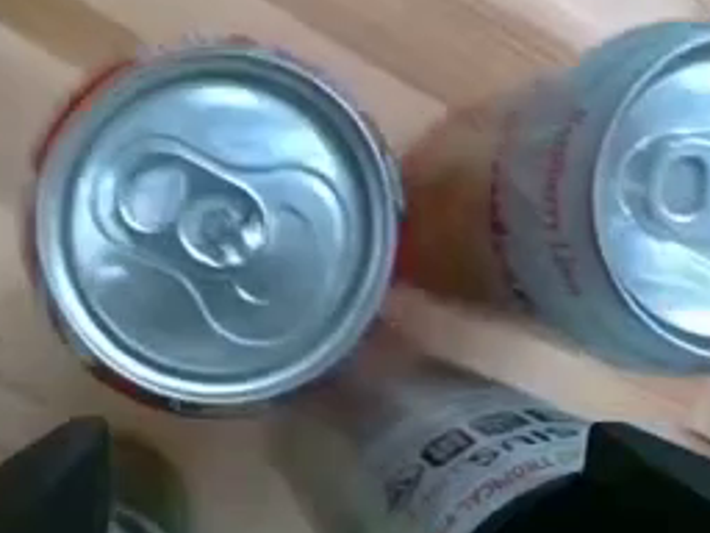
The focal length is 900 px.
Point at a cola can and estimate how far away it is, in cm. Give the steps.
Position in the image: (653, 201)
Opposite edges: (653, 26), (653, 370)
Apparent span = 370 − 26 = 344 px
Actual span ≈ 5.9 cm
Depth = focal length × actual span / apparent span = 900 × 5.9 / 344 = 15.4 cm
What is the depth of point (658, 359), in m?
0.155
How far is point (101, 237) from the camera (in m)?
0.138
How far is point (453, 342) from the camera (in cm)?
27.1
